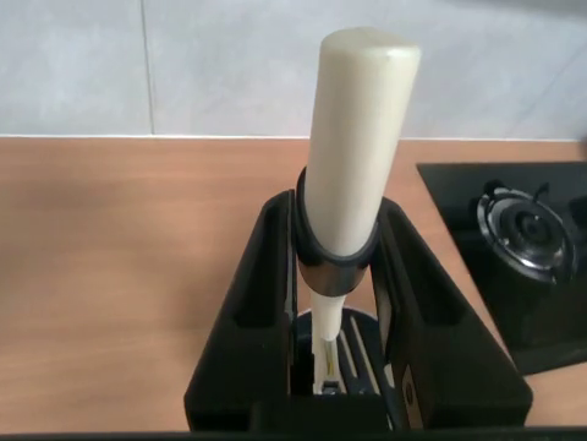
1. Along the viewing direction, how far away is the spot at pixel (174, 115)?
About 67.9 centimetres
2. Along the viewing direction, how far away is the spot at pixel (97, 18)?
About 52.5 centimetres
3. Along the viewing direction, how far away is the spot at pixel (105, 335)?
About 49.9 centimetres
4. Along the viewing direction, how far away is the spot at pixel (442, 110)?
About 74.2 centimetres
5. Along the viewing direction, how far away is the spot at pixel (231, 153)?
About 69.9 centimetres
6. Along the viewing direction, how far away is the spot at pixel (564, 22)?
About 63.4 centimetres
